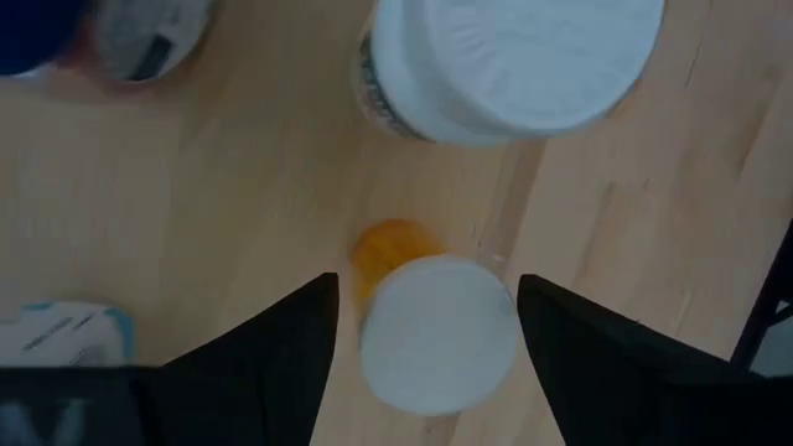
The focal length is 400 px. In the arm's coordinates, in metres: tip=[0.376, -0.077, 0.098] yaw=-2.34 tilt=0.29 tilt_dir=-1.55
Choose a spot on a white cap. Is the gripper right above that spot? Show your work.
White cap: pixel (438, 333)
Going straight down, the gripper lands at: (436, 296)
Error right in the image ≈ -0.002 m
Error up in the image ≈ -0.008 m
Image right, in the arm's axes = (cos(yaw), sin(yaw)) = (cos(-2.34), sin(-2.34)) = (-0.696, -0.718)
Image up, in the arm's axes = (-sin(yaw), cos(yaw)) = (0.718, -0.696)
Move = error right × image right + error up × image up = -0.002 × (-0.696, -0.718) + (-0.008) × (0.718, -0.696) = (-0.004, 0.007) m
Goal = tip + move = (0.376, -0.077) + (-0.004, 0.007) = (0.372, -0.070) m
Distance to move = √((-0.004)² + 0.007²) = 0.008 m
Lined up (within 0.02 m)? 0.008 < 0.02, so yes
